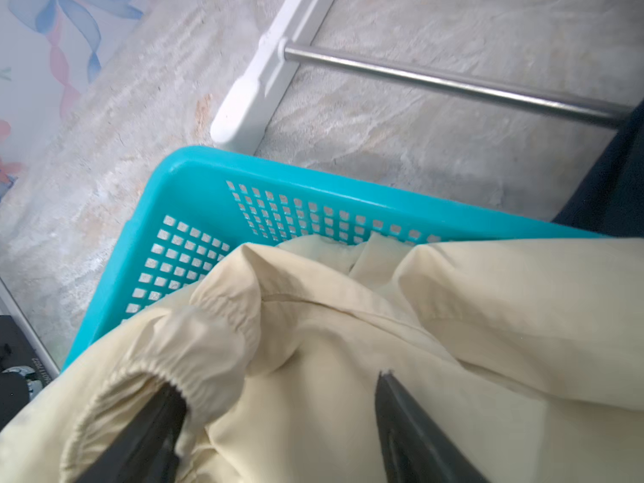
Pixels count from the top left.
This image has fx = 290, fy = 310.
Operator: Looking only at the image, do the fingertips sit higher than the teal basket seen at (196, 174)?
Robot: no
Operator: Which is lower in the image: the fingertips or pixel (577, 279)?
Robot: the fingertips
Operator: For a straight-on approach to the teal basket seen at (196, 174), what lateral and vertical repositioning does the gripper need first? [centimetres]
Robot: left by 6.8; up by 2.7
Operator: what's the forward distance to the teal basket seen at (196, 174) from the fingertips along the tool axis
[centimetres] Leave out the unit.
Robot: 13.9
